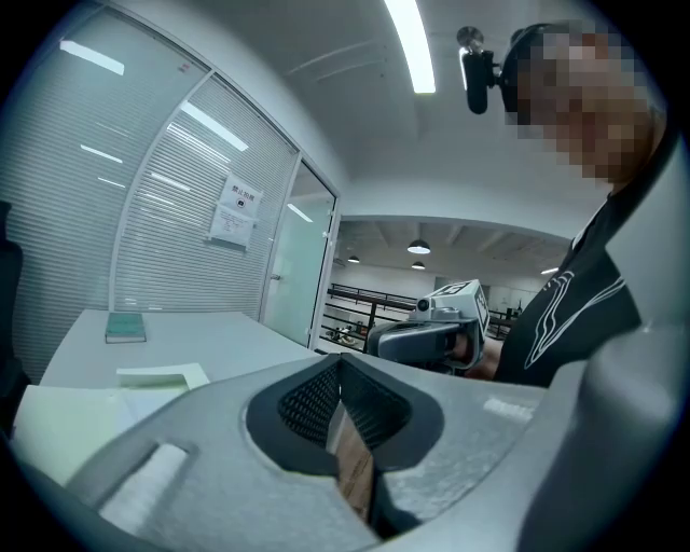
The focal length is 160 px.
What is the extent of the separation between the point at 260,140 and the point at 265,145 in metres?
0.064

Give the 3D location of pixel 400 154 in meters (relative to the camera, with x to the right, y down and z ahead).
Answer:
(0.960, -1.982, 2.272)

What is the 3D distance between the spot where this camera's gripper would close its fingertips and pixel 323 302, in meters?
2.235

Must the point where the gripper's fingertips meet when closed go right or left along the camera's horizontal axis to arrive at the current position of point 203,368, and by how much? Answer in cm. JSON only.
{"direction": "left", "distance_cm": 48.0}

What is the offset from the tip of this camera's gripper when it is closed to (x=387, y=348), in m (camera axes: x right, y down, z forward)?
(0.032, 0.013, 0.025)

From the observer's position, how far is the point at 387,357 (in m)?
0.134

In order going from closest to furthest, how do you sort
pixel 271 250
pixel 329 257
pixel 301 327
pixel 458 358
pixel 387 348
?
pixel 387 348 → pixel 458 358 → pixel 271 250 → pixel 301 327 → pixel 329 257

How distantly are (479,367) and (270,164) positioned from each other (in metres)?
1.740

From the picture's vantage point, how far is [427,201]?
6.667ft

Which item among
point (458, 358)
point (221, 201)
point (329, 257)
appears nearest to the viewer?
point (458, 358)

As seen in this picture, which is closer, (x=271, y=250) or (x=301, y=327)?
(x=271, y=250)

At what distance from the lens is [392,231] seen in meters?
5.404

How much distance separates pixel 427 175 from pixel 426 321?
272.6 centimetres

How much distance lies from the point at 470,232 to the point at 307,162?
15.733ft

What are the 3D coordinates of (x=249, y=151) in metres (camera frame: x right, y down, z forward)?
(-0.747, -0.985, 1.021)

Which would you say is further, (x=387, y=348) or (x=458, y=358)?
(x=458, y=358)

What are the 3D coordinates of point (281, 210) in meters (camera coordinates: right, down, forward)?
(-0.578, -0.602, 1.444)

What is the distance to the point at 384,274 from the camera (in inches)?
218.41

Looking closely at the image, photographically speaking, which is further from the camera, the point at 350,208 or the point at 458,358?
the point at 350,208

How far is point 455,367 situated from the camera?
0.507ft

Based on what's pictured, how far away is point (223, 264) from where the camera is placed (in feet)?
3.383

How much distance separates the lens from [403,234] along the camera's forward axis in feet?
17.521

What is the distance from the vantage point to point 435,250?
5.134m

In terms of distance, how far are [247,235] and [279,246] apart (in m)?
0.414

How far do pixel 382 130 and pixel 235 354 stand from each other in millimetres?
3277

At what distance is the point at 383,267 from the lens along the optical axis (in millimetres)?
5584

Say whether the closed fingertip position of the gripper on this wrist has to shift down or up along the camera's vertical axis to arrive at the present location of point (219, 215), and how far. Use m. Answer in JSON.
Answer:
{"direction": "up", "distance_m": 0.457}
